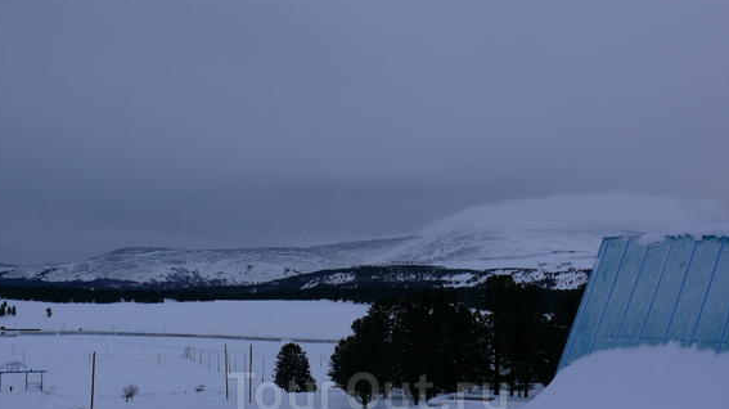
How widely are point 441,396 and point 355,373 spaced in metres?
7.58

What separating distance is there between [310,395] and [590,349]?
39.2 m

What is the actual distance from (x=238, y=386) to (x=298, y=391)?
597 centimetres

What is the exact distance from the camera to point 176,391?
65746mm

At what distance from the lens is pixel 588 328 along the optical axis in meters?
21.3

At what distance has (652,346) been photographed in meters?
17.9

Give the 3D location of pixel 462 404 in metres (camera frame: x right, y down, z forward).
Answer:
(6.21, 12.69, 42.04)

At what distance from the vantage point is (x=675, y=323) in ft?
57.9

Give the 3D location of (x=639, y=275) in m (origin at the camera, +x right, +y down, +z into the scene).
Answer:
(8.48, 2.20, 20.35)

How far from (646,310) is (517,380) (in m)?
39.7

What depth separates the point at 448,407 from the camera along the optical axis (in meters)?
40.2

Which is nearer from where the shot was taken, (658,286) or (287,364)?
(658,286)

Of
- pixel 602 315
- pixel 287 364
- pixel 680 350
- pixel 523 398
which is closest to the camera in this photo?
pixel 680 350

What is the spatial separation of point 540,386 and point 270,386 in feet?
83.6

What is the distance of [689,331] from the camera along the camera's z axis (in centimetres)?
1705

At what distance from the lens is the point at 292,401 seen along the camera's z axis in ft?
169

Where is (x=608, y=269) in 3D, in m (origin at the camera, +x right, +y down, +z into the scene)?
(8.16, 2.17, 22.07)

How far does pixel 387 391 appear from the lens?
165 ft

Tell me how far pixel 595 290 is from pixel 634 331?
3.45m

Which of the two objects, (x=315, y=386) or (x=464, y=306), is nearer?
(x=464, y=306)

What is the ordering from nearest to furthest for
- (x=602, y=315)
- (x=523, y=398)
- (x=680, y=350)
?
(x=680, y=350) < (x=602, y=315) < (x=523, y=398)

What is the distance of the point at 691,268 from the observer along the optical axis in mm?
18299

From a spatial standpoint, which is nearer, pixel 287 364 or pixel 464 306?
pixel 464 306
